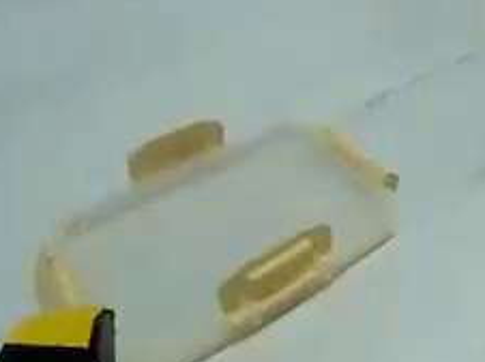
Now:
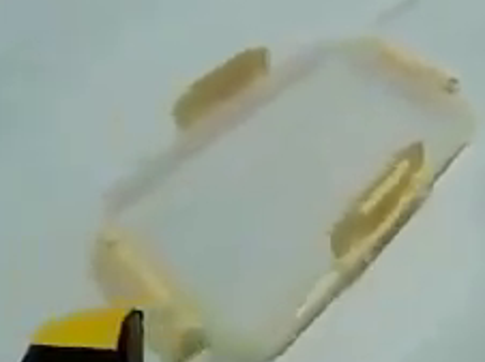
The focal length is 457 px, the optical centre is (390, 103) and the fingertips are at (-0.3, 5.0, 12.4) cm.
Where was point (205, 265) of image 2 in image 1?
[120, 296]
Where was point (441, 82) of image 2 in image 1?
[380, 177]
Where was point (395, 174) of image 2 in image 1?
[292, 251]
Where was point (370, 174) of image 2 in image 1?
[269, 246]
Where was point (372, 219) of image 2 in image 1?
[262, 286]
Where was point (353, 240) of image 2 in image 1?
[241, 302]
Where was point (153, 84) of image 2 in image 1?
[127, 136]
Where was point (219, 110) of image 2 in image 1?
[171, 169]
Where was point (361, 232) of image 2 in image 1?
[250, 296]
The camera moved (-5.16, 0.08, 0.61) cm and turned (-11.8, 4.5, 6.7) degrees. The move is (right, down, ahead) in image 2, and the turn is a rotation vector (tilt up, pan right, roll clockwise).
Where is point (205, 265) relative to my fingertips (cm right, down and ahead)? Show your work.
In image 1: (120, 296)
Lens distortion: too large to triangulate
Depth by eye ≈ 17.1 cm
Right of the camera ≈ -7.8 cm
Down from the camera ≈ 6.8 cm
Offset = (right, down, depth) − fingertips = (-7.8, 6.8, 17.1) − (-0.3, 5.0, 12.4) = (-7.5, 1.8, 4.7) cm
Is that point where the fingertips would close? no
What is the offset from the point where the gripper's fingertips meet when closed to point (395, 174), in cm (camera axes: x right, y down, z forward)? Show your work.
In image 1: (292, 251)
Lens distortion: small
With the camera's turn undone = (292, 251) rotated by (11.8, -4.5, -6.7) degrees = (271, 166)
Shift in x = 271 − 395 = -124 px
Pixels from centre = 271 − 390 = -119 px
Depth = (focal length × move right − pixels from centre × move ahead) / shift = (457 × (-5.16) − (-119) × 0.61) / (-124) = (-2358.12 − (-72.59)) / (-124) = -2285.53 / (-124) = 18.4 cm
Right of the camera = (x − centre x) × depth / focal length = (395 − 390) × 18.4 / 457 = 0.2 cm
Down from the camera = (y − centre y) × depth / focal length = (174 − 103) × 18.4 / 457 = 2.9 cm
Offset = (right, down, depth) − fingertips = (0.2, 2.9, 18.4) − (-0.3, 5.0, 12.4) = (0.5, -2.1, 6.0) cm
Is that point where the fingertips would close? no
